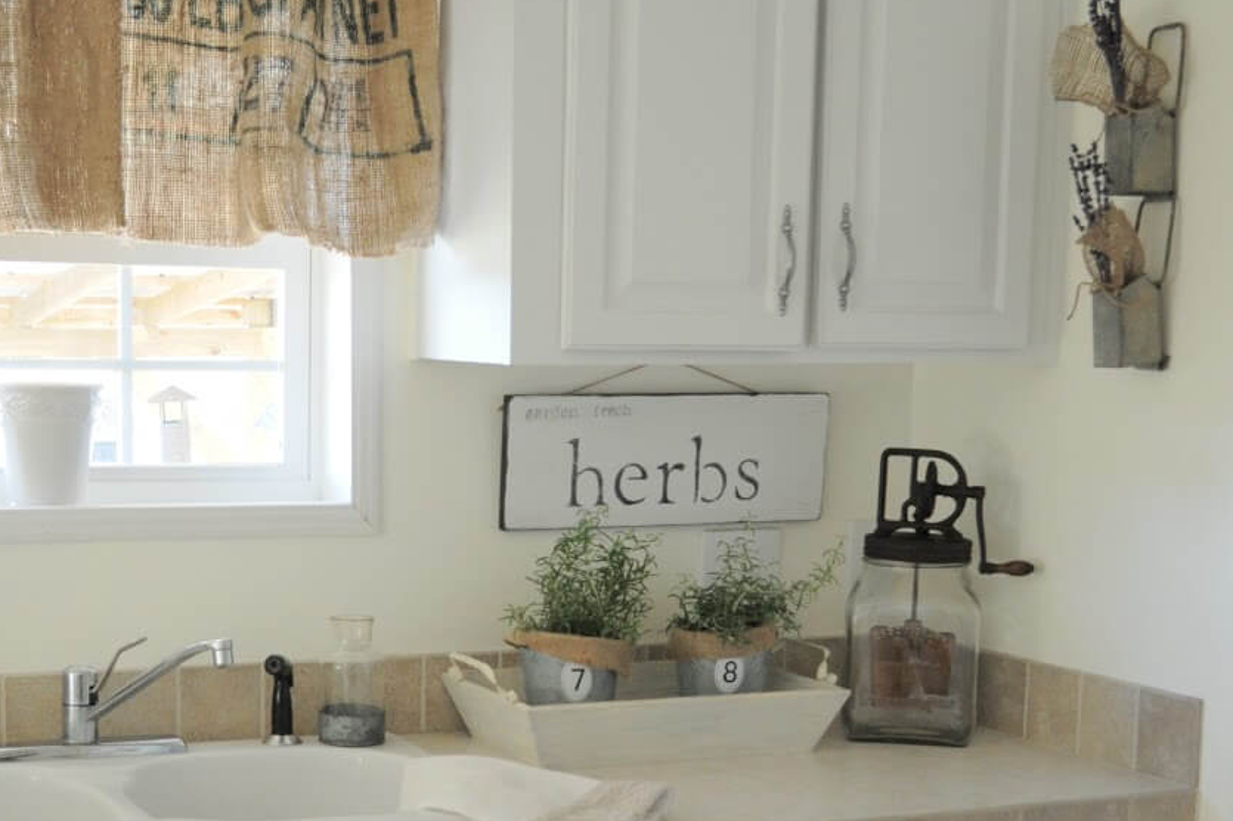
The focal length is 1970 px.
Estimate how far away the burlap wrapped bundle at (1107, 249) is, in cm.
249.8
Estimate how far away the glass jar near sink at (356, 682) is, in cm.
264.6
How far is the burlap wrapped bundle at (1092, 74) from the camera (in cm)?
248.4
